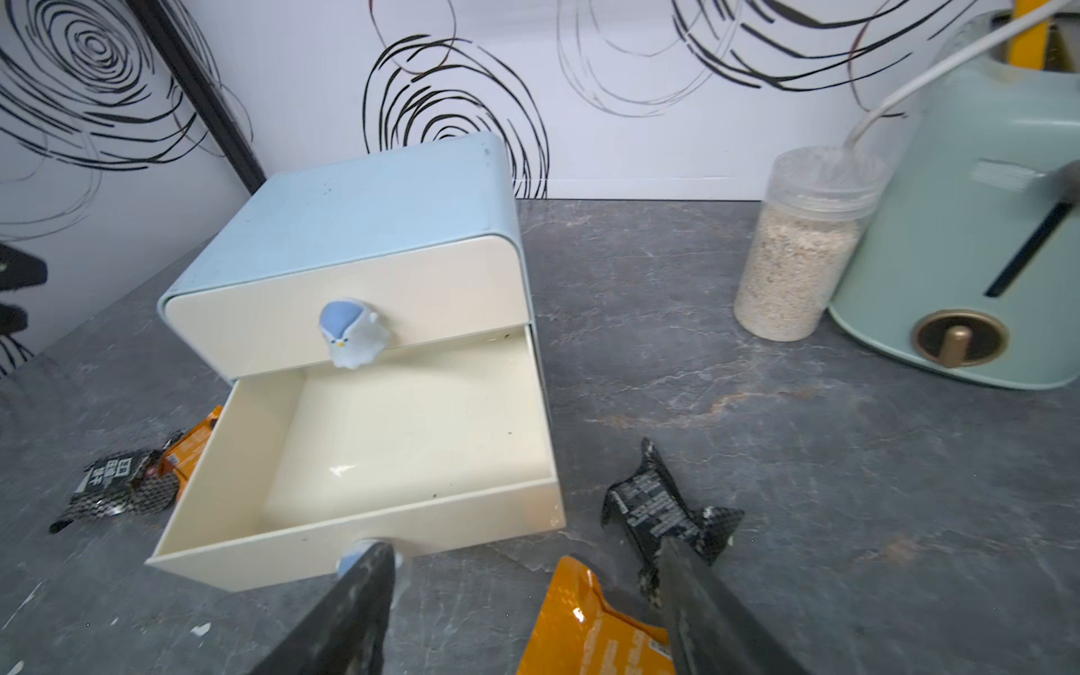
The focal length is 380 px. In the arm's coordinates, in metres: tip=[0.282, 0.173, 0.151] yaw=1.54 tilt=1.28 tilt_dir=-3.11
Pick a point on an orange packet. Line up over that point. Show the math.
Orange packet: pixel (590, 640)
Where the gripper would land: (582, 654)
Gap right in the picture ≈ 0.005 m
Gap up in the picture ≈ 0.005 m
Picture right, in the arm's axes = (cos(yaw), sin(yaw)) = (cos(1.54), sin(1.54)) = (0.031, 1.000)
Picture up, in the arm's axes = (-sin(yaw), cos(yaw)) = (-1.000, 0.031)
Move = gap right * picture right + gap up * picture up = 0.005 * (0.031, 1.000) + 0.005 * (-1.000, 0.031) = (-0.005, 0.005) m
New position = tip + move = (0.282, 0.173) + (-0.005, 0.005) = (0.277, 0.178) m
Length of the move = sqrt((-0.005)^2 + 0.005^2) = 0.007 m
Lined up to begin with (within 0.02 m)? 0.007 < 0.02, so yes
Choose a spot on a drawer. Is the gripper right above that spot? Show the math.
Drawer: pixel (403, 451)
Where the gripper would land: (582, 654)
Gap right in the picture ≈ -0.094 m
Gap up in the picture ≈ 0.083 m
Picture right, in the arm's axes = (cos(yaw), sin(yaw)) = (cos(1.54), sin(1.54)) = (0.031, 1.000)
Picture up, in the arm's axes = (-sin(yaw), cos(yaw)) = (-1.000, 0.031)
Move = gap right * picture right + gap up * picture up = -0.094 * (0.031, 1.000) + 0.083 * (-1.000, 0.031) = (-0.086, -0.091) m
New position = tip + move = (0.282, 0.173) + (-0.086, -0.091) = (0.196, 0.082) m
Length of the move = sqrt((-0.086)^2 + (-0.091)^2) = 0.125 m
Lined up (within 0.02 m)? 0.125 >= 0.02, so no
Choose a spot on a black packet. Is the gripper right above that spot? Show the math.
Black packet: pixel (121, 486)
Where the gripper would land: (582, 654)
Gap right in the picture ≈ -0.340 m
Gap up in the picture ≈ 0.098 m
Picture right, in the arm's axes = (cos(yaw), sin(yaw)) = (cos(1.54), sin(1.54)) = (0.031, 1.000)
Picture up, in the arm's axes = (-sin(yaw), cos(yaw)) = (-1.000, 0.031)
Move = gap right * picture right + gap up * picture up = -0.340 * (0.031, 1.000) + 0.098 * (-1.000, 0.031) = (-0.109, -0.337) m
New position = tip + move = (0.282, 0.173) + (-0.109, -0.337) = (0.173, -0.164) m
Length of the move = sqrt((-0.109)^2 + (-0.337)^2) = 0.354 m
Lined up (within 0.02 m)? 0.354 >= 0.02, so no
